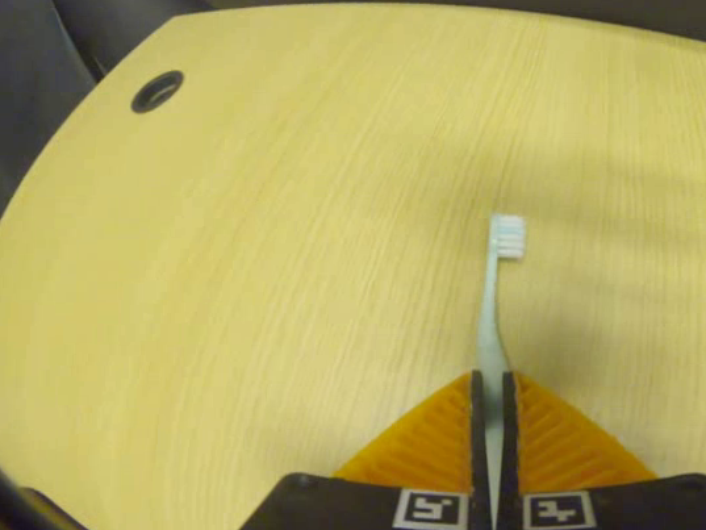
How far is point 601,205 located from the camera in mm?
171

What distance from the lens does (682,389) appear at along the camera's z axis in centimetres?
12.8

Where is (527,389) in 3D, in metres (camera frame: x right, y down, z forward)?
(0.054, 0.049, 0.126)

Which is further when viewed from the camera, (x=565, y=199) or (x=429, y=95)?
(x=429, y=95)

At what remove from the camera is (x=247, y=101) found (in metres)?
0.29

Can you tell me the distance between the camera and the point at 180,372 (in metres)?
0.21

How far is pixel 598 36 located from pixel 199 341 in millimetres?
350

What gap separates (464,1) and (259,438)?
38.0cm

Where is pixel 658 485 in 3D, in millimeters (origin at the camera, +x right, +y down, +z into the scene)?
(57, 59, 61)

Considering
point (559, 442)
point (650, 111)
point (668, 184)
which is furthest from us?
point (650, 111)

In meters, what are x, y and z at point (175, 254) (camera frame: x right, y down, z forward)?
(-0.112, -0.002, 0.245)

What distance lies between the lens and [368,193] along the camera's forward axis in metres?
0.21

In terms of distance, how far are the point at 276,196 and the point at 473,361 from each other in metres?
0.14

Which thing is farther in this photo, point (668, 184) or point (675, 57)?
point (675, 57)

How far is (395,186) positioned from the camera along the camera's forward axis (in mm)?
210

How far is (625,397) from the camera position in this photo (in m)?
0.14

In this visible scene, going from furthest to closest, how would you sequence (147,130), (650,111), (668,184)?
(147,130) → (650,111) → (668,184)

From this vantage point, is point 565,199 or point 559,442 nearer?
point 559,442

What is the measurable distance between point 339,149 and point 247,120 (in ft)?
0.29

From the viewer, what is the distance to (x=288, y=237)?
0.21m

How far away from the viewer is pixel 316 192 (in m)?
0.22

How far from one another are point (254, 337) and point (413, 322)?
8.0 centimetres
